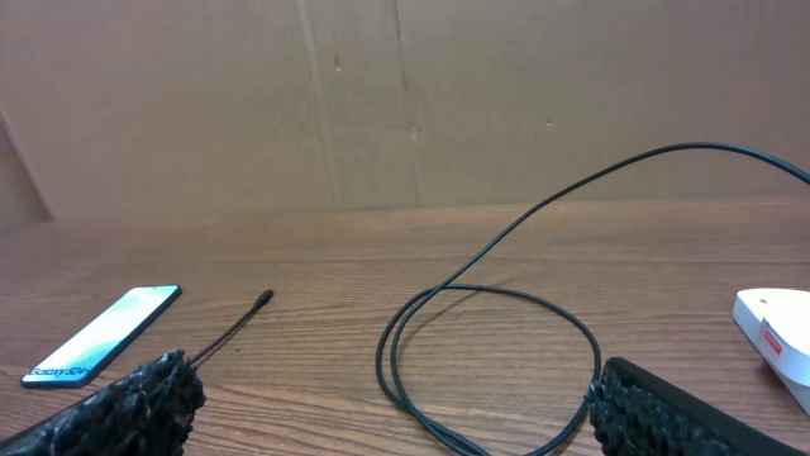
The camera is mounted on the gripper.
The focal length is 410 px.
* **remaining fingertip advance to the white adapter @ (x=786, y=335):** 0.138 m
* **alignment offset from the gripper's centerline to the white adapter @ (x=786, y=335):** right: 0.245 m / down: 0.100 m
